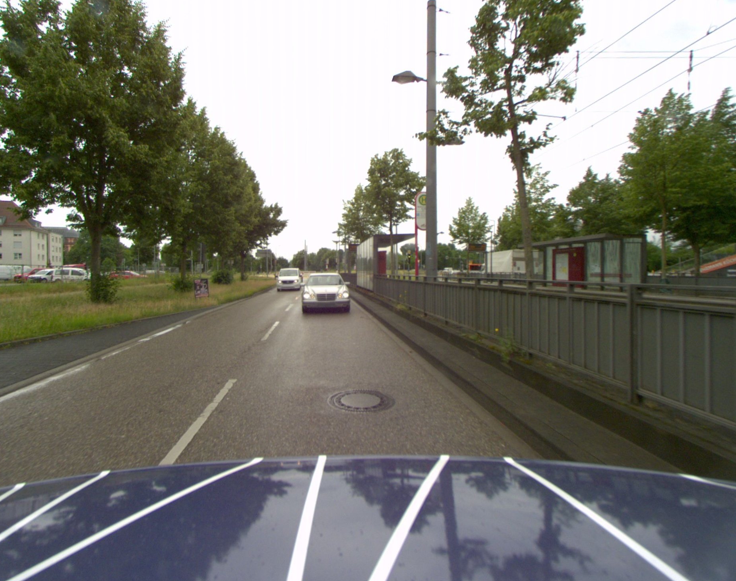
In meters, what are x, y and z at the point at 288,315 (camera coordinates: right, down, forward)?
(-3.08, 0.91, 13.36)

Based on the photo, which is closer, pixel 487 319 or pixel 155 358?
pixel 487 319

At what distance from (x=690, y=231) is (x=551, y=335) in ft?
104

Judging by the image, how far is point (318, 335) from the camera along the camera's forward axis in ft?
30.6

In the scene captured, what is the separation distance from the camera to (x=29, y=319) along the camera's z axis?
889cm

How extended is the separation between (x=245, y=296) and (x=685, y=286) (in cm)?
2062

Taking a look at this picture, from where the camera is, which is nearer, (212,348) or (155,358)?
(155,358)

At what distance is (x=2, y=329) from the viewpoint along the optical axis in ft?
25.6

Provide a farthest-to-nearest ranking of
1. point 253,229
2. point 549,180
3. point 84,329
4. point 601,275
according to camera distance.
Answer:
point 253,229, point 549,180, point 601,275, point 84,329

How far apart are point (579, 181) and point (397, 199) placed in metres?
31.9

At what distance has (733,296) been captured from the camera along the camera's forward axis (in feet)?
48.7

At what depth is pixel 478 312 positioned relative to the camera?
19.3ft

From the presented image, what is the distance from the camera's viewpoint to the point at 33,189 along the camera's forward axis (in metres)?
9.94

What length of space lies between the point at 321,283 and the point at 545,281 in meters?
16.6

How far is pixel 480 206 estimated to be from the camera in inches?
1403

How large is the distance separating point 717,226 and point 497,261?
16.8 metres

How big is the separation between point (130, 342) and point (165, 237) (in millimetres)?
17632

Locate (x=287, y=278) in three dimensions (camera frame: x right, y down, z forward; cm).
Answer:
(-669, -100, 2873)

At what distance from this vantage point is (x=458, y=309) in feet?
21.9

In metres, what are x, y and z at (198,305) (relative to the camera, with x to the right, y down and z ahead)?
(-7.44, 0.67, 14.96)

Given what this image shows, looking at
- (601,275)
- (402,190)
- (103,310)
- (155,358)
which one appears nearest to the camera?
(155,358)

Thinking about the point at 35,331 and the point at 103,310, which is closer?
the point at 35,331

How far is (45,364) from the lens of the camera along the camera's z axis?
6042 millimetres
